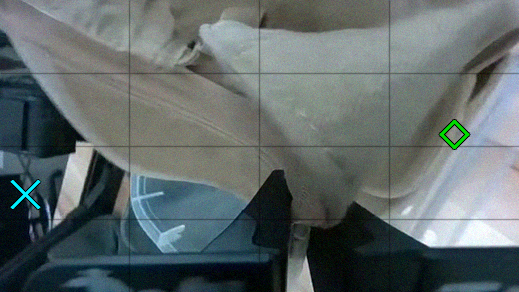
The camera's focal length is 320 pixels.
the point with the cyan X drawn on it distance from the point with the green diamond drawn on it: 361.0 centimeters
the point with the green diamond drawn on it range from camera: 22.6 centimeters
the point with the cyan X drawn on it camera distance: 297.8 centimeters
